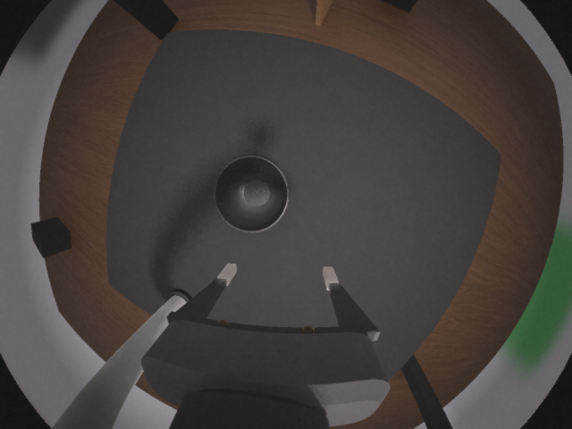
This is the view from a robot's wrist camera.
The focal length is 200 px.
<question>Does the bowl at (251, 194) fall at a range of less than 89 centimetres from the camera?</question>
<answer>yes</answer>
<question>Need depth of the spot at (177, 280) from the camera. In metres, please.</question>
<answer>The spot at (177, 280) sits about 0.491 metres away.</answer>
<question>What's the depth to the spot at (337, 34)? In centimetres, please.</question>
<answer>I'd estimate 102.2 centimetres.</answer>
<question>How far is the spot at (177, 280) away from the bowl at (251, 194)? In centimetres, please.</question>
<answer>My estimate is 33.9 centimetres.</answer>
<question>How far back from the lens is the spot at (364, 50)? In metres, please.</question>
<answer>Depth: 1.031 metres.</answer>
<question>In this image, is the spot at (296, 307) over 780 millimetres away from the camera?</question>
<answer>no</answer>
